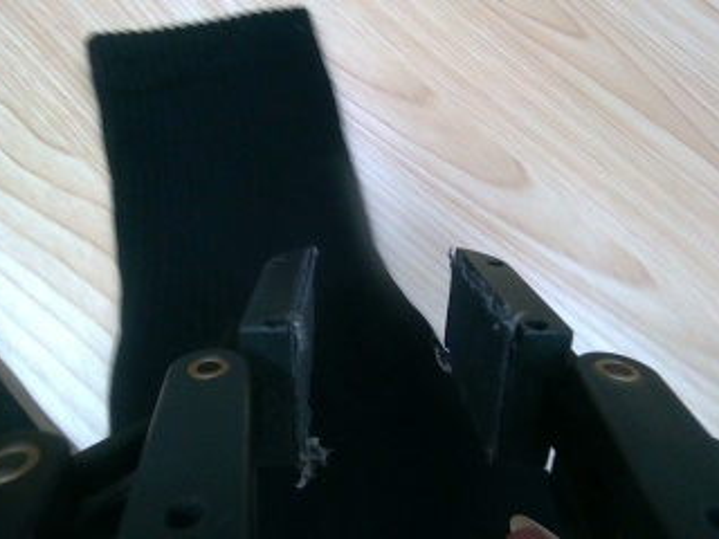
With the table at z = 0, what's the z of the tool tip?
3.0 centimetres

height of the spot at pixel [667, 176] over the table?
0.0 centimetres

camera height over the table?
13.9 centimetres

